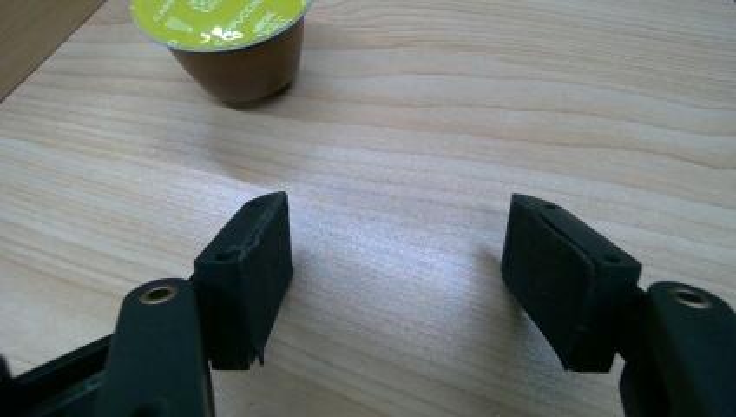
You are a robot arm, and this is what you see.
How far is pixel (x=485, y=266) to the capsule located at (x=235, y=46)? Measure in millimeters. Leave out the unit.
91
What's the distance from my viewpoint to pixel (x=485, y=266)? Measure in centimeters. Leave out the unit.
10.8
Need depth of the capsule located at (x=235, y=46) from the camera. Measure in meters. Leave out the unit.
0.099
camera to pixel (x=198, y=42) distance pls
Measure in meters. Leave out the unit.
0.100
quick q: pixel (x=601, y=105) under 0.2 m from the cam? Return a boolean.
True
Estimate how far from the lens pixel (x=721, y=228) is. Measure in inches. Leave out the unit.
4.5
